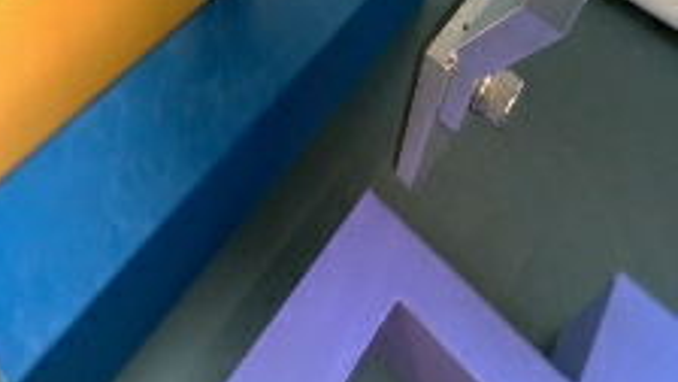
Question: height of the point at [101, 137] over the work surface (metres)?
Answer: Its height is 0.037 m.

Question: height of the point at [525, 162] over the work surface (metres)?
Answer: Its height is 0.000 m.

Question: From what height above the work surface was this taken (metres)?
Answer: It's 0.141 m up.

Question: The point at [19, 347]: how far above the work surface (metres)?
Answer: It's 0.037 m up.

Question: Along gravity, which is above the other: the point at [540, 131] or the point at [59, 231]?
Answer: It's the point at [59, 231].

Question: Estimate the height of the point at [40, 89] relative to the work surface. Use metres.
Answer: It's 0.021 m up.

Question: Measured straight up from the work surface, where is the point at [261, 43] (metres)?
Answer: Its height is 0.037 m.

